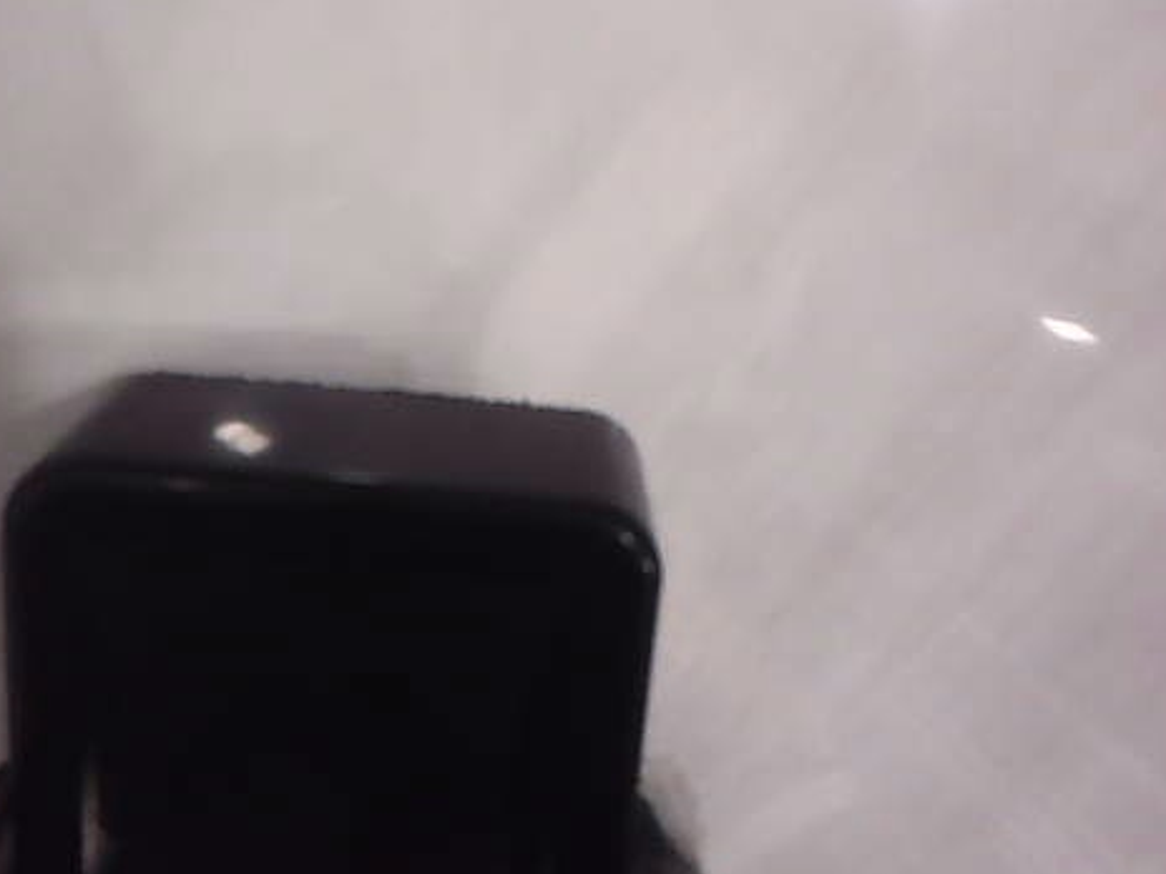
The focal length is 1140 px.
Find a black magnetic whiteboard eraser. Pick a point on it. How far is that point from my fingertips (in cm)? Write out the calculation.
Where the fingertips would meet: pixel (317, 812), depth ≈ 9.6 cm
Black magnetic whiteboard eraser: pixel (327, 649), depth ≈ 9.6 cm
Ahead = object depth - fingertip depth = 9.6 - 9.6 = 0.0 cm
Right of the fingertips ≈ 0.1 cm
Down from the fingertips ≈ -1.3 cm
Total distance = √(ahead² + right² + down²) = √(0.0² + 0.1² + (-1.3)²) = 1.3 cm
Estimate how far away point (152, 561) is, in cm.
9.4
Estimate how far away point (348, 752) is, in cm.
9.7
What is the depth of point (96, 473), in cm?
9.2
